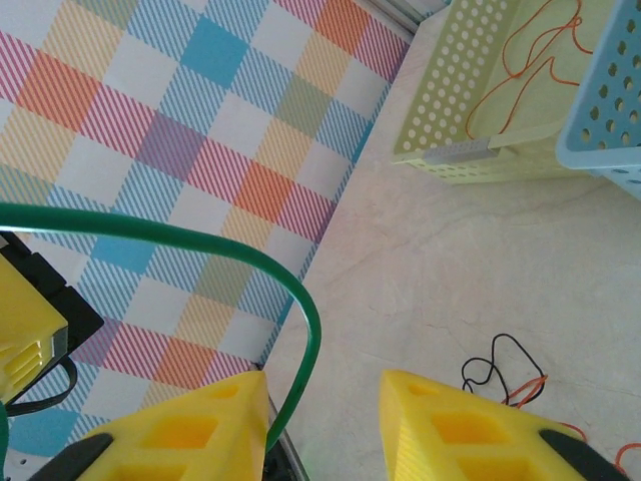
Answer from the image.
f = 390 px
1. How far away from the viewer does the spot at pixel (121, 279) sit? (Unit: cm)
65.6 cm
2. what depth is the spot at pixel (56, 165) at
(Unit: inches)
23.6 in
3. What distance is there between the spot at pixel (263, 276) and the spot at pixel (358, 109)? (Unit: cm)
36.8 cm
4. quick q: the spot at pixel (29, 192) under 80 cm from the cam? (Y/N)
Y
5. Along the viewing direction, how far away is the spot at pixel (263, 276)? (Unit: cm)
74.4 cm
